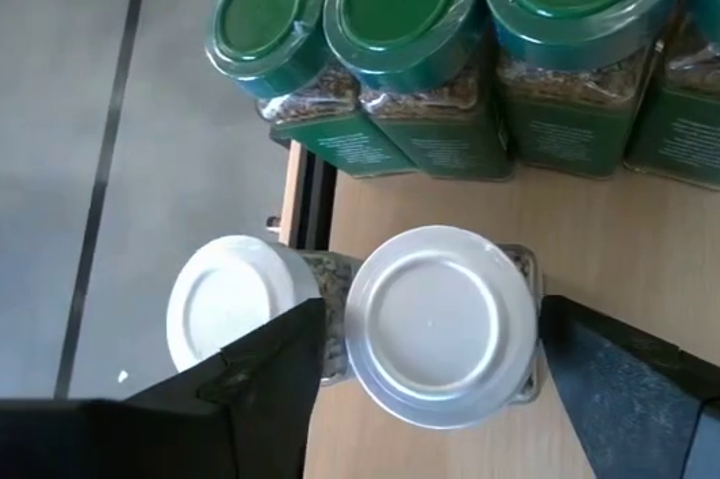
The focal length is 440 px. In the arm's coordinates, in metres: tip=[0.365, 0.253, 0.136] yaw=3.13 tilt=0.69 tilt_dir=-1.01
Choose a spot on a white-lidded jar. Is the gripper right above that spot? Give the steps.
White-lidded jar: pixel (437, 324)
Going straight down, the gripper lands at: (437, 316)
Offset right in the picture ≈ 0.005 m
Offset up in the picture ≈ -0.002 m
Picture right, in the arm's axes = (cos(yaw), sin(yaw)) = (cos(3.13), sin(3.13)) = (-1.000, 0.012)
Picture up, in the arm's axes = (-sin(yaw), cos(yaw)) = (-0.012, -1.000)
Move = offset right × picture right + offset up × picture up = 0.005 × (-1.000, 0.012) + (-0.002) × (-0.012, -1.000) = (-0.005, 0.002) m
New position = tip + move = (0.365, 0.253) + (-0.005, 0.002) = (0.360, 0.255) m
Length of the move = √((-0.005)² + 0.002²) = 0.005 m
Lined up (within 0.02 m)? 0.005 < 0.02, so yes
